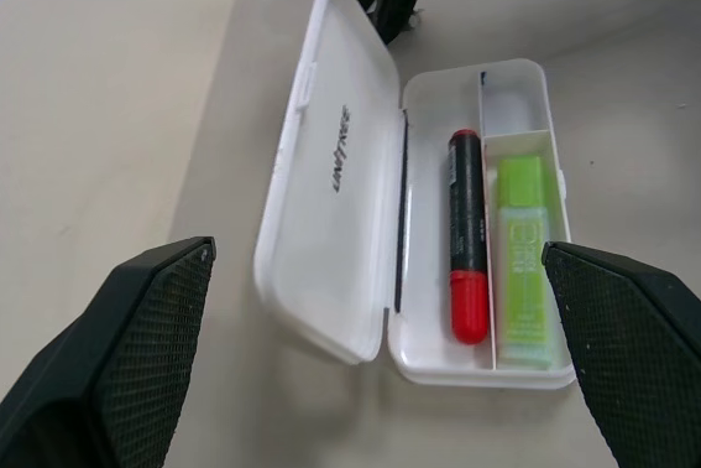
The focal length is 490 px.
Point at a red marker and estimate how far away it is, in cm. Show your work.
Pixel: (467, 234)
Endpoints: (450, 237), (485, 236)
Apparent span = √((485 − 450)² + (237 − 236)²) = 35 px
Real span ≈ 1.7 cm
Distance from the camera = focal length × real span ÷ apparent span = 490 × 1.7 ÷ 35 = 23.8 cm
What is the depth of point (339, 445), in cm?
23.0
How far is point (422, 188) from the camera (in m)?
0.29
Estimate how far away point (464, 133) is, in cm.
28.0
